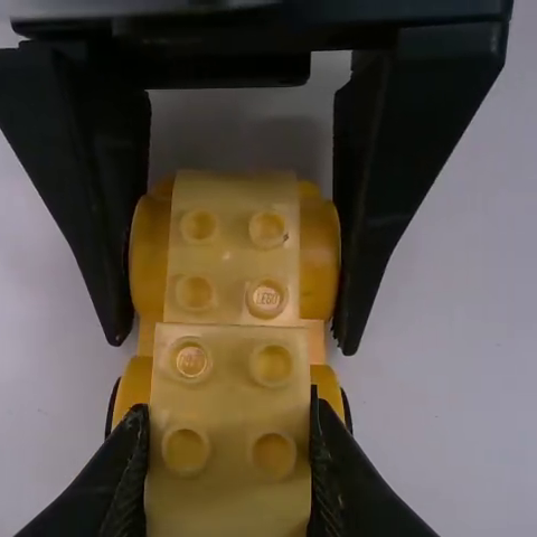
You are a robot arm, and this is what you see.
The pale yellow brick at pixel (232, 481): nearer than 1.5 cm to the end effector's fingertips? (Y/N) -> N
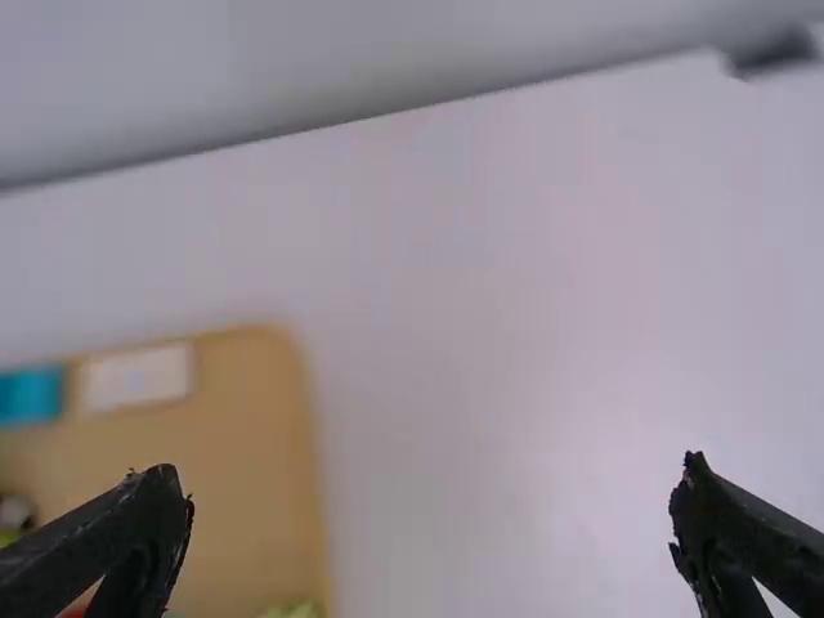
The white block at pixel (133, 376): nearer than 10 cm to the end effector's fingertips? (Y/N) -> N
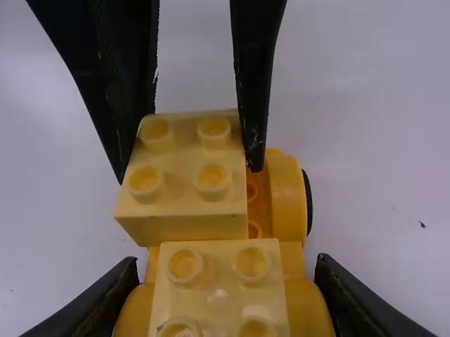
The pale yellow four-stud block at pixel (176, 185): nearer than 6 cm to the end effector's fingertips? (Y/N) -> Y
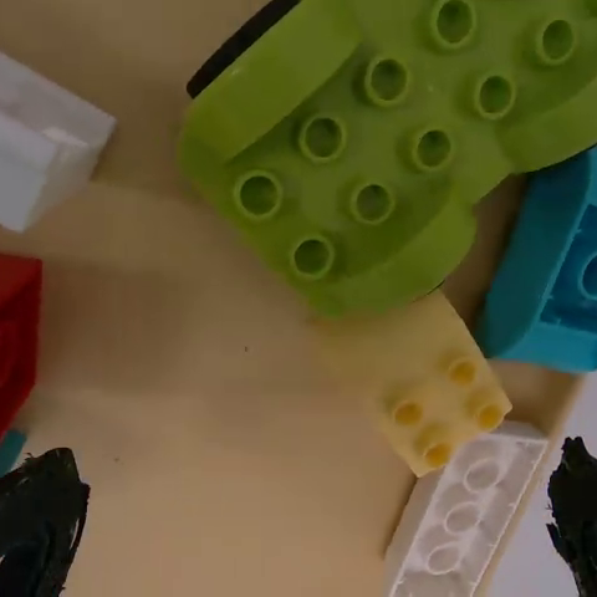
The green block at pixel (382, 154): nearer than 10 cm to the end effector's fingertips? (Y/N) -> Y
